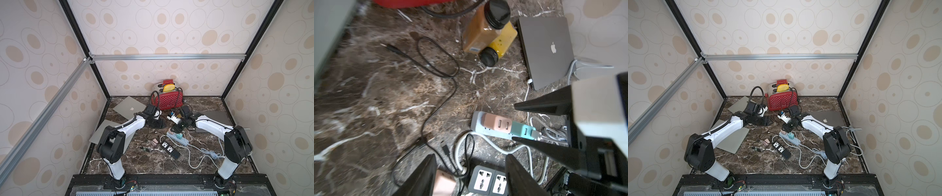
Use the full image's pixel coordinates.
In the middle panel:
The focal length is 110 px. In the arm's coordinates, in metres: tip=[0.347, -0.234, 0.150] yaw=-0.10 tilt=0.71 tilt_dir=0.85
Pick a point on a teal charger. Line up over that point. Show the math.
Teal charger: at (520, 130)
Spot straight below the gripper: (438, 131)
Offset right in the picture ≈ 0.146 m
Offset up in the picture ≈ 0.001 m
Picture right, in the arm's axes = (cos(yaw), sin(yaw)) = (cos(-0.10), sin(-0.10)) = (0.995, -0.100)
Picture up, in the arm's axes = (-sin(yaw), cos(yaw)) = (0.100, 0.995)
Move = offset right × picture right + offset up × picture up = 0.146 × (0.995, -0.100) + 0.001 × (0.100, 0.995) = (0.145, -0.014) m
Goal = tip + move = (0.347, -0.234) + (0.145, -0.014) = (0.492, -0.248) m
Distance to move = √(0.145² + (-0.014)²) = 0.146 m
Lined up to begin with (within 0.02 m)? 0.146 ≥ 0.02, so no
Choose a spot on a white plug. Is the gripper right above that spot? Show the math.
White plug: at (529, 81)
Spot straight below the gripper: (438, 131)
Offset right in the picture ≈ 0.266 m
Offset up in the picture ≈ 0.118 m
Picture right, in the arm's axes = (cos(yaw), sin(yaw)) = (cos(-0.10), sin(-0.10)) = (0.995, -0.100)
Picture up, in the arm's axes = (-sin(yaw), cos(yaw)) = (0.100, 0.995)
Move = offset right × picture right + offset up × picture up = 0.266 × (0.995, -0.100) + 0.118 × (0.100, 0.995) = (0.276, 0.091) m
Goal = tip + move = (0.347, -0.234) + (0.276, 0.091) = (0.623, -0.143) m
Distance to move = √(0.276² + 0.091²) = 0.291 m
Lined up (within 0.02 m)? 0.291 ≥ 0.02, so no
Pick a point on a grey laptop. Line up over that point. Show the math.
Grey laptop: at (546, 51)
Spot straight below the gripper: (438, 131)
Offset right in the picture ≈ 0.359 m
Offset up in the picture ≈ 0.225 m
Picture right, in the arm's axes = (cos(yaw), sin(yaw)) = (cos(-0.10), sin(-0.10)) = (0.995, -0.100)
Picture up, in the arm's axes = (-sin(yaw), cos(yaw)) = (0.100, 0.995)
Move = offset right × picture right + offset up × picture up = 0.359 × (0.995, -0.100) + 0.225 × (0.100, 0.995) = (0.380, 0.188) m
Goal = tip + move = (0.347, -0.234) + (0.380, 0.188) = (0.727, -0.046) m
Distance to move = √(0.380² + 0.188²) = 0.424 m
Lined up to begin with (within 0.02 m)? 0.424 ≥ 0.02, so no
